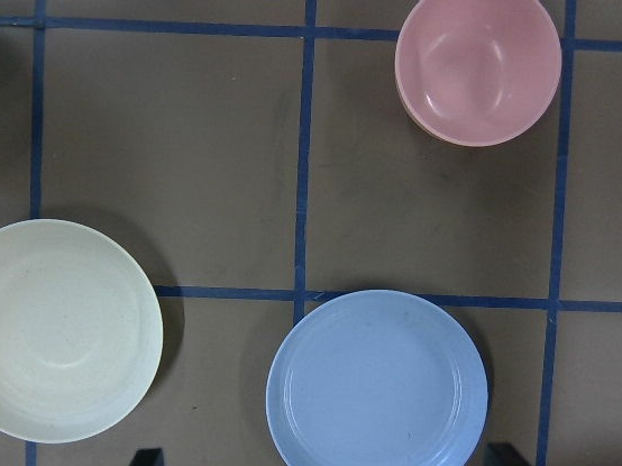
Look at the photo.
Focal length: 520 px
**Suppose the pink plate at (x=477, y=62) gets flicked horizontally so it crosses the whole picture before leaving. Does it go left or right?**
left

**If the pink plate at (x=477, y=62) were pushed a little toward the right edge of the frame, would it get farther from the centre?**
yes

